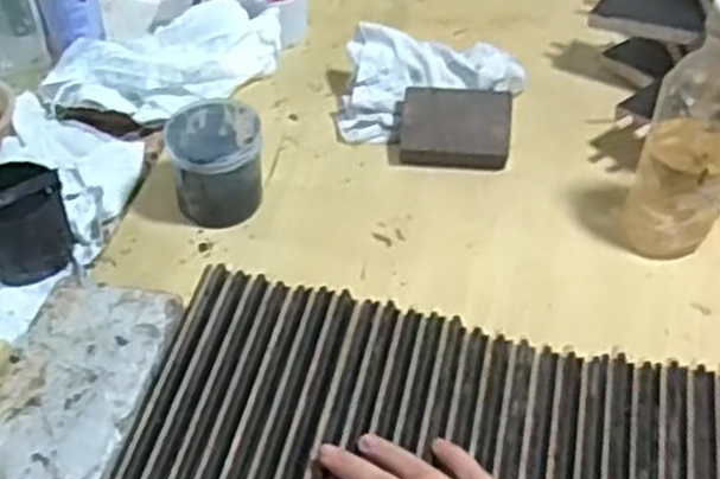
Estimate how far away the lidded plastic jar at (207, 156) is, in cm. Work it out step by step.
Edge pixels: (213, 100), (213, 229)
Actual span ≈ 11.6 cm
Apparent span = 229 − 100 = 129 px
Focal length ≈ 890 px
Depth = focal length × actual span ÷ apparent span = 890 × 11.6 ÷ 129 = 80.0 cm
